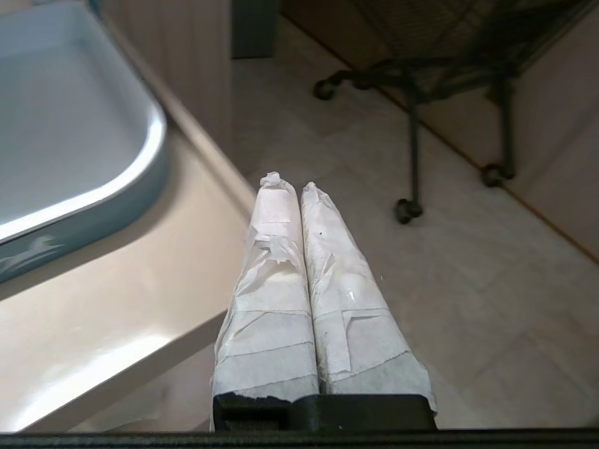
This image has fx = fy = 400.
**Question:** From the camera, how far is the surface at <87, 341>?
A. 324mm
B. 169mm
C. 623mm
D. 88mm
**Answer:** A

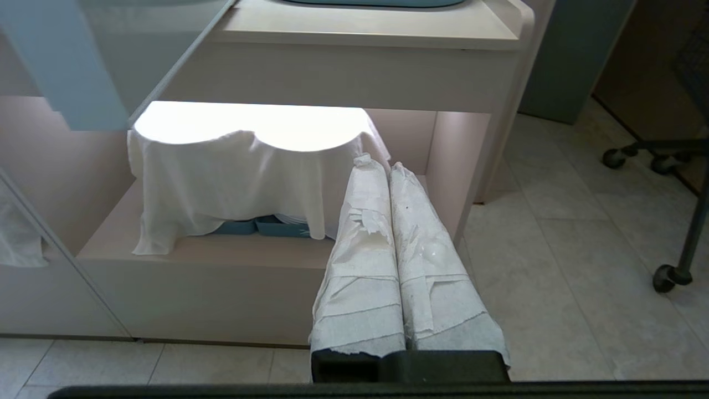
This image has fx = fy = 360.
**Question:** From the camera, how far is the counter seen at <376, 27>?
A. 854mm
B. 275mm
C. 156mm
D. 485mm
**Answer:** D

